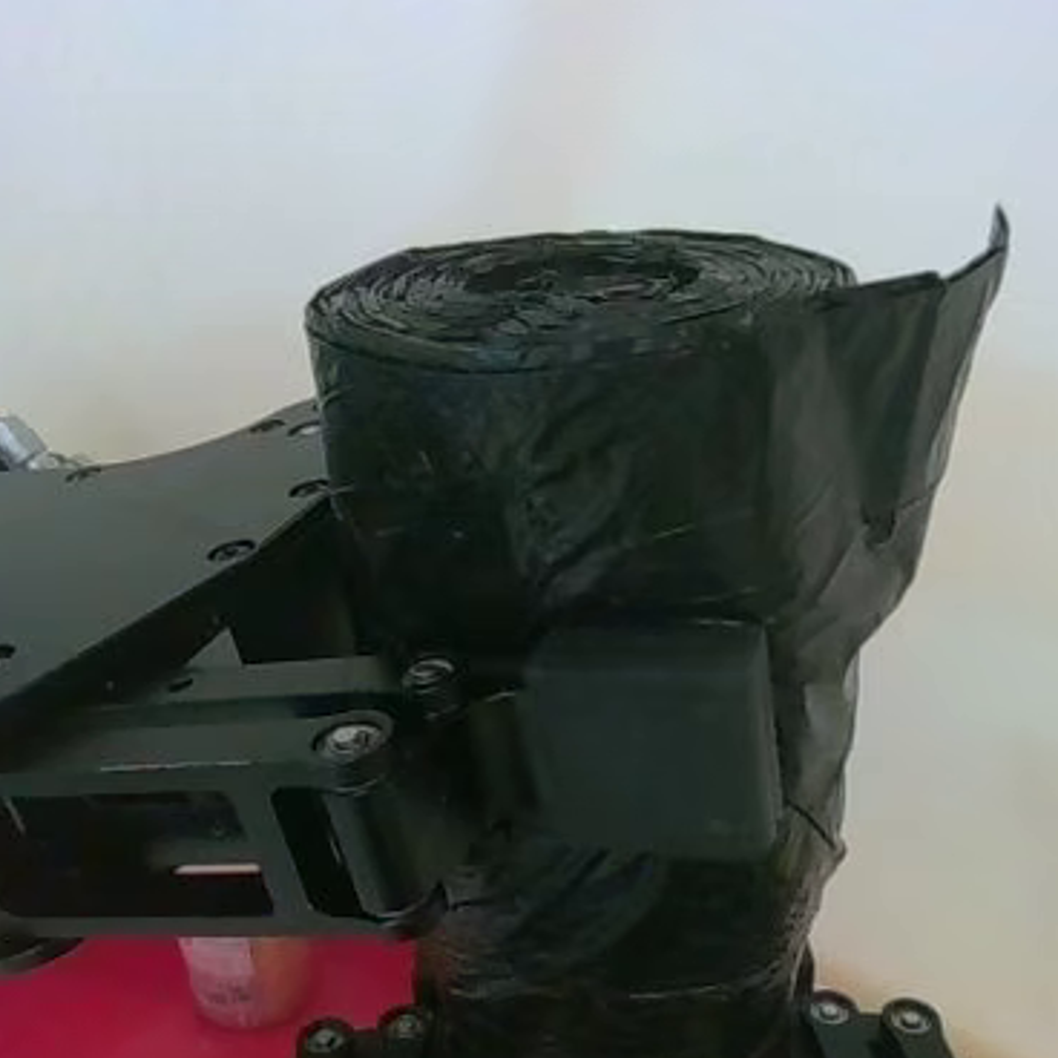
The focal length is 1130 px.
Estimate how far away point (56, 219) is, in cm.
46.5
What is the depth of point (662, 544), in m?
0.092
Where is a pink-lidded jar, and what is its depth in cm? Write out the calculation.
Location: (251, 984)
Edge pixels: (191, 983), (309, 983)
Size in pixels = 309 - 191 = 118 px
Real size ≈ 4.2 cm
Distance from the camera = focal length × real size / size in pixels = 1130 × 4.2 / 118 = 40.2 cm
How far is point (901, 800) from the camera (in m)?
0.332
